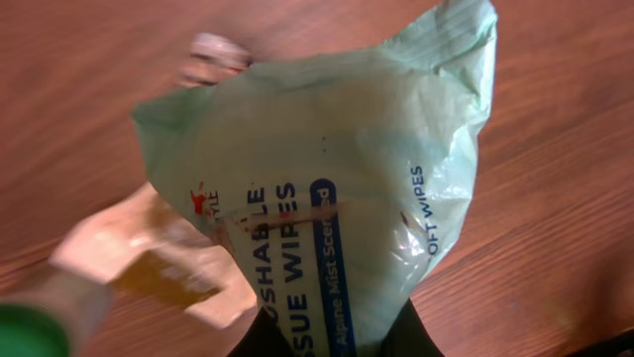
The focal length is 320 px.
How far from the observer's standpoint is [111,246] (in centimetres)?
24.7

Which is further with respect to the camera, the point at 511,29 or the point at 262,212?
the point at 511,29

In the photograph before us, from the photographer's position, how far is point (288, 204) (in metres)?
0.065

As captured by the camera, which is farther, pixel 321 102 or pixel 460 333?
pixel 460 333

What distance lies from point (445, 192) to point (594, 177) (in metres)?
0.355

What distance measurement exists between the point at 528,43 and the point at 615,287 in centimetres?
31.1

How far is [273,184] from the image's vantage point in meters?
0.067

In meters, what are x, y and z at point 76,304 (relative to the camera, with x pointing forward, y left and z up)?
(0.232, 0.176, -0.092)

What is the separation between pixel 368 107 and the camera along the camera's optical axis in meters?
0.072

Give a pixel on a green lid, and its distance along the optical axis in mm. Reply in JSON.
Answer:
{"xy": [28, 334], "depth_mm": 200}

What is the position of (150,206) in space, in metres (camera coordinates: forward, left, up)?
(0.259, 0.136, -0.022)

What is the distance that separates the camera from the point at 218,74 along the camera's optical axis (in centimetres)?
24.7

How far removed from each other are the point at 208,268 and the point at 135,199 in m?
0.082

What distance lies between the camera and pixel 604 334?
39.3cm

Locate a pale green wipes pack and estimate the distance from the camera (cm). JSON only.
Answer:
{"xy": [327, 168], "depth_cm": 6.8}

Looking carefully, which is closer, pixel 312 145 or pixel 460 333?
pixel 312 145

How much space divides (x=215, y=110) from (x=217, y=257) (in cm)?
20.7

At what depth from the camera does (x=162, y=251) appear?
10.15 inches

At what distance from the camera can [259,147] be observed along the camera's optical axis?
7.2 cm
